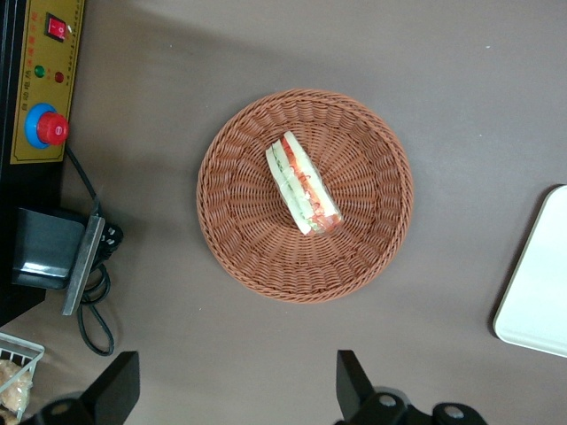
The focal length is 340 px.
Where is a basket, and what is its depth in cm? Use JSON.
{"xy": [239, 231], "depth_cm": 52.0}
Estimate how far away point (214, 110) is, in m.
0.507
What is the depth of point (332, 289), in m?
0.504
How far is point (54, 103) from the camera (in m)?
0.464
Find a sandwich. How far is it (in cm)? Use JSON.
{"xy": [302, 183], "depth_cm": 45.3}
